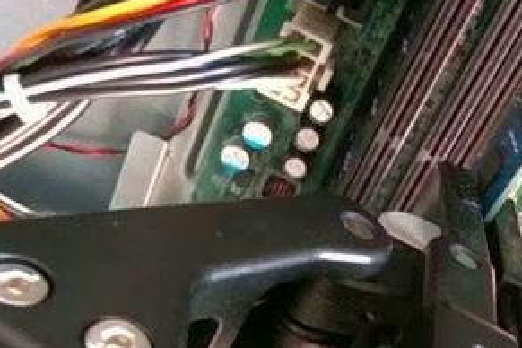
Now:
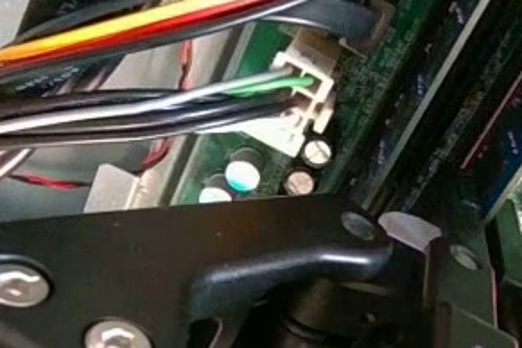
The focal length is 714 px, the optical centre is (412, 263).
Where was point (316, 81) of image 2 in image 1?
[318, 46]
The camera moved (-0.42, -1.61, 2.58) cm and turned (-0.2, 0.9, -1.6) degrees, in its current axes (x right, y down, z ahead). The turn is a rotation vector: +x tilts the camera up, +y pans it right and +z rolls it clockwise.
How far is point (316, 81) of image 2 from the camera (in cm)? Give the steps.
Match in image 1: (318, 46)
Lens distortion: small
With the camera's turn undone = (318, 46) rotated by (0.2, -0.9, 1.6) degrees = (313, 40)
Shift in y = 40 − 81 = -41 px
Pixels from centre = 40 − 263 = -223 px
Depth = (focal length × move down − pixels from centre × move ahead) ÷ shift = (714 × (-1.61) − (-223) × 2.58) ÷ (-41) = (-1149.54 − (-575.34)) ÷ (-41) = -574.2 ÷ (-41) = 14.0 cm
